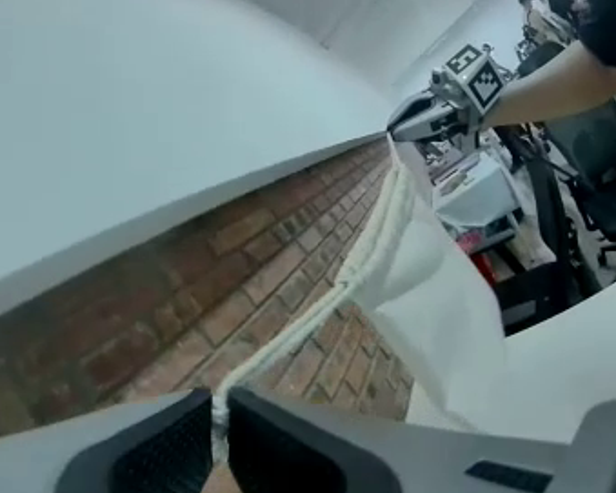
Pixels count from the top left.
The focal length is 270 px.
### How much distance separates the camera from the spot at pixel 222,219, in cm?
about 53.7 centimetres

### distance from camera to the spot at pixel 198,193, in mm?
about 338 millimetres

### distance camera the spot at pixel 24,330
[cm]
about 20.0 centimetres

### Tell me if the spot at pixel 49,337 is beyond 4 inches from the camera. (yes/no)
yes

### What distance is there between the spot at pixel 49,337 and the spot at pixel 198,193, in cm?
about 27.1 centimetres

